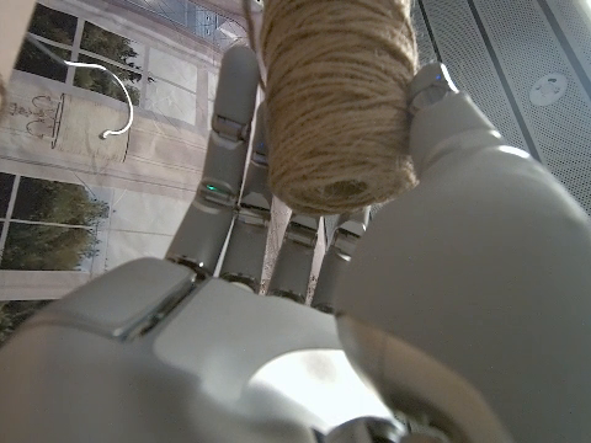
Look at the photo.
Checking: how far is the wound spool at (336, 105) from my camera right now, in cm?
Depth: 9.1 cm.

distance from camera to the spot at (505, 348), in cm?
4.2 cm.

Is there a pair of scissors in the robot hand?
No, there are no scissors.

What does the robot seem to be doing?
It seems to be grasping or holding a spool of twine.

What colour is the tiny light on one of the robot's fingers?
Green

